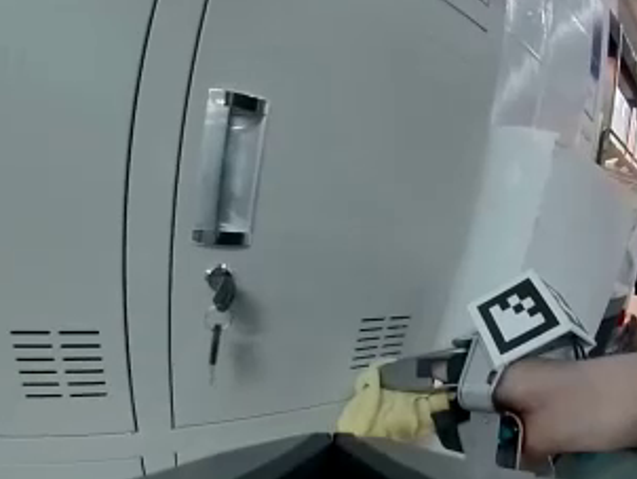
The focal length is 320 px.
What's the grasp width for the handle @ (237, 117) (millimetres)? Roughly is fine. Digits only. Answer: 39
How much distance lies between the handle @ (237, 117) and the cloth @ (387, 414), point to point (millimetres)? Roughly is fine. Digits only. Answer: 295
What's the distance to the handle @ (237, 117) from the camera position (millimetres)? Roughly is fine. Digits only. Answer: 197
